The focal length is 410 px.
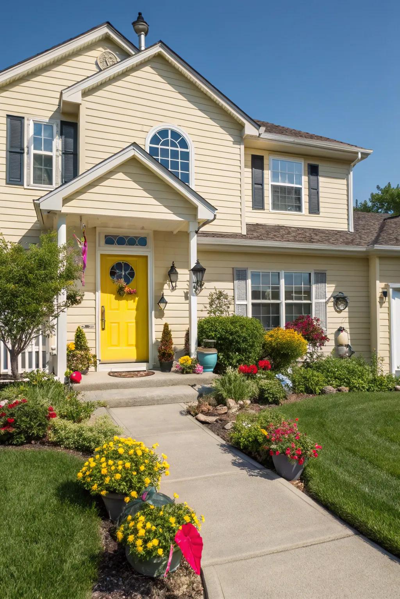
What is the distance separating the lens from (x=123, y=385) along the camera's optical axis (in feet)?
25.6

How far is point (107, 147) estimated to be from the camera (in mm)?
9828

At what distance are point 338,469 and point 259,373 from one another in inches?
163

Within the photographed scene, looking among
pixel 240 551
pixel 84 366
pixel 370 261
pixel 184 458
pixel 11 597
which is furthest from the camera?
pixel 370 261

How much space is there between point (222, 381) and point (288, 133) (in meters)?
8.20

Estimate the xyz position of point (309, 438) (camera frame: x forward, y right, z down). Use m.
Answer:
(4.82, 1.28, 1.62)

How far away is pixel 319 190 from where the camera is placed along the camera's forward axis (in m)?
12.5

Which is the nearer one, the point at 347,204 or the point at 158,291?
the point at 158,291

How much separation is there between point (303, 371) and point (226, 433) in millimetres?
3779

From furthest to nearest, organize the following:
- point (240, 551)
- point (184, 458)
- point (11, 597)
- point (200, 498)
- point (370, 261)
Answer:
point (370, 261), point (184, 458), point (200, 498), point (240, 551), point (11, 597)

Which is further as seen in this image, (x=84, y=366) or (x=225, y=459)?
(x=84, y=366)

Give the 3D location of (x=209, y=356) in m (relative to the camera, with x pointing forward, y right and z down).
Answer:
(8.67, 0.21, 1.20)

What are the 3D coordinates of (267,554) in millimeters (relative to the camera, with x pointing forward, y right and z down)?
(3117, 513, 1934)

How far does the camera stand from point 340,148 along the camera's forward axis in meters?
12.2

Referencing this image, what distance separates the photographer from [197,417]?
6.52 meters

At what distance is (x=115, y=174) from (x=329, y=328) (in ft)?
23.4

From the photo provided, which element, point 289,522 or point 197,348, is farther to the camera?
point 197,348

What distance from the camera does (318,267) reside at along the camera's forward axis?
11.5 meters

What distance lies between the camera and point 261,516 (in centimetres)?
366

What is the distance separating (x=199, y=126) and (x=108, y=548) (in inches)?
399

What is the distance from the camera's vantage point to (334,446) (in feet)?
17.6

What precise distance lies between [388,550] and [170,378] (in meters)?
5.40

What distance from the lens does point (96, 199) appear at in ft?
26.1
